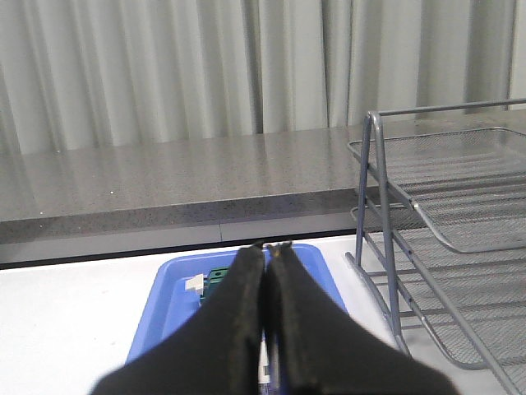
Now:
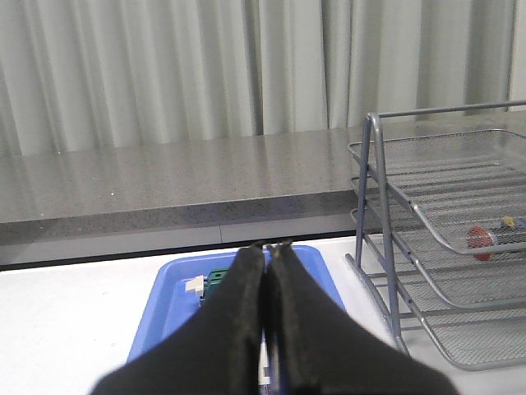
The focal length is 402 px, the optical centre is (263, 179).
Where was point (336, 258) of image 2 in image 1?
[336, 257]
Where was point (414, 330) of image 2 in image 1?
[415, 329]
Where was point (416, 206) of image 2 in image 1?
[416, 205]
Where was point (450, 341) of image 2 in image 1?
[451, 339]
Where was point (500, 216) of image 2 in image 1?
[501, 215]
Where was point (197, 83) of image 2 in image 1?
[197, 82]
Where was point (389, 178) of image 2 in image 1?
[389, 176]
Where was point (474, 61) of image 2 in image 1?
[474, 59]
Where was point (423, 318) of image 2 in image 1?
[424, 317]
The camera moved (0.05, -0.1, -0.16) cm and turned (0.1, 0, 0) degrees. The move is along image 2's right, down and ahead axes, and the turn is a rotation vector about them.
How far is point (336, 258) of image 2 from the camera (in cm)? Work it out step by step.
In image 1: (336, 257)
Lens distortion: small
Without the rotation = (336, 257) rotated by (-0.1, 0, 0) degrees = (336, 258)
Parallax in x = 336 - 336 = 0 px, too small to triangulate
Depth ≈ 69.1 cm
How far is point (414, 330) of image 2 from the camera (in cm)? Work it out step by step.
In image 1: (415, 329)
Lens distortion: small
Without the rotation = (415, 329) rotated by (-0.1, 0, 0) degrees = (415, 330)
Parallax in x = 415 - 414 = 1 px, too small to triangulate
Depth ≈ 51.0 cm
